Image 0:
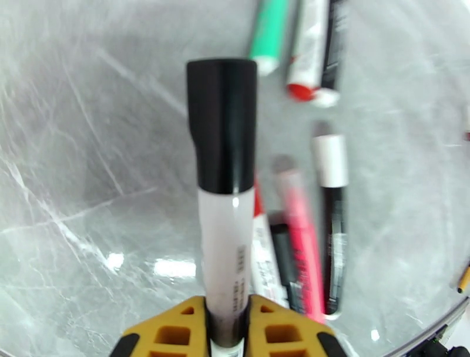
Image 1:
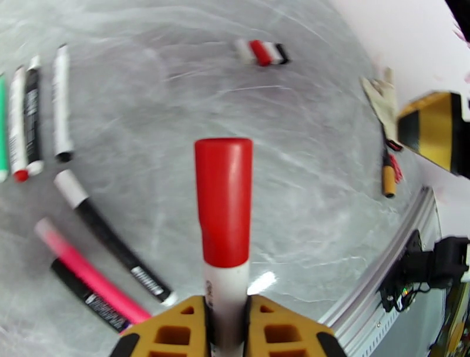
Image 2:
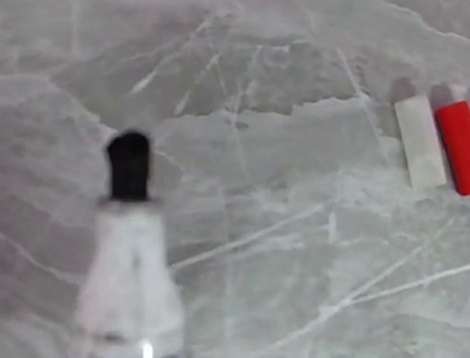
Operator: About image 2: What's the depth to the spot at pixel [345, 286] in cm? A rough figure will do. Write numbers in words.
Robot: Eighteen centimetres
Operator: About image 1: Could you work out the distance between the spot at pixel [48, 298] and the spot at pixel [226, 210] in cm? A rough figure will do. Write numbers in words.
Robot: Twenty centimetres
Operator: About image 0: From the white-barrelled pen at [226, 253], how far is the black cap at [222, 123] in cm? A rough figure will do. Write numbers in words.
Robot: Three centimetres
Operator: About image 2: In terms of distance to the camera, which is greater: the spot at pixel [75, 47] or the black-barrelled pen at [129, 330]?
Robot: The spot at pixel [75, 47]
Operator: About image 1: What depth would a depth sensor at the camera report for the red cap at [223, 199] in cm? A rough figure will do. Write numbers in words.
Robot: Seven centimetres
